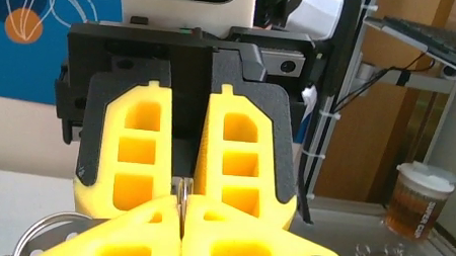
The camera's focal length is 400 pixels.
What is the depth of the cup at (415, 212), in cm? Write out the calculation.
Physical size ≈ 14.4 cm
Edges: (408, 238), (429, 166)
Size in the image = √((429 − 408)² + (238 − 166)²) = 75 px
Depth = focal length × physical size / size in the image = 400 × 14.4 / 75 = 76.8 cm
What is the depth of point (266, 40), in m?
0.168
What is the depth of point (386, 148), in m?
1.039
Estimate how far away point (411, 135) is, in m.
1.051
